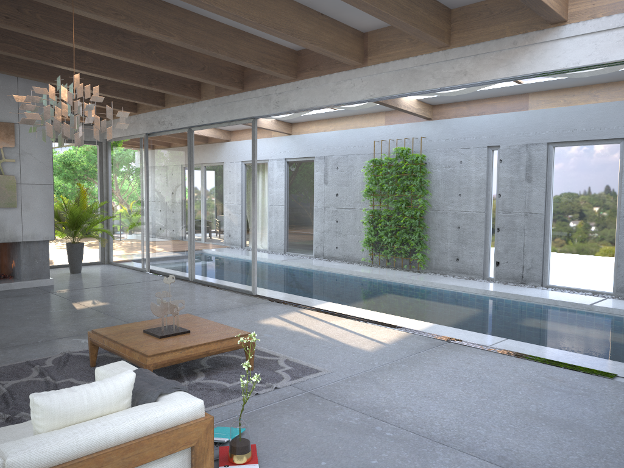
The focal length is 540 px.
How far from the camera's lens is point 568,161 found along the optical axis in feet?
29.6

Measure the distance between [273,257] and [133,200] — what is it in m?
3.78

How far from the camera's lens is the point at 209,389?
434 cm

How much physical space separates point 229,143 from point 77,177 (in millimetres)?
4592

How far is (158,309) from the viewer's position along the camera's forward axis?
4.75 metres

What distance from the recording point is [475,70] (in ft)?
17.9

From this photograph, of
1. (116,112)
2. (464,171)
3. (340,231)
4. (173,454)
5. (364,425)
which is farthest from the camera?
(340,231)

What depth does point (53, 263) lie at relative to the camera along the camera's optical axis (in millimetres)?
11261

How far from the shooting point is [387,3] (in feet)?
16.0

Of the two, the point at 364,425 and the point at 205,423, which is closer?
the point at 205,423

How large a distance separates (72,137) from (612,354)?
557cm

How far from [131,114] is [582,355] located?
355 inches

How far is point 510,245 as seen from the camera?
9727 mm

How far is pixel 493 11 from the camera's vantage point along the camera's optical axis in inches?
208

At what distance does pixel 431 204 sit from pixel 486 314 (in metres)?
3.76

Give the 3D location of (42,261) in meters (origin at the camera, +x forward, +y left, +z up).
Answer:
(9.20, 4.59, -0.47)

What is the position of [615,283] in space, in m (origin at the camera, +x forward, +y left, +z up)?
(8.55, -4.81, -0.79)

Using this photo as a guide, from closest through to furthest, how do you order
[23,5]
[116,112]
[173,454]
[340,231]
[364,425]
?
1. [173,454]
2. [364,425]
3. [23,5]
4. [116,112]
5. [340,231]

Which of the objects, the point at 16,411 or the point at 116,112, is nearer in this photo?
the point at 16,411

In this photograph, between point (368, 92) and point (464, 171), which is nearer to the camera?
point (368, 92)

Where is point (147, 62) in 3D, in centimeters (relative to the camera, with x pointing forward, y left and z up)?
(704, 214, 224)

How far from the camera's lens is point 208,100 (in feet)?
28.9

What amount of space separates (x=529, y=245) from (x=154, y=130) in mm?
7154
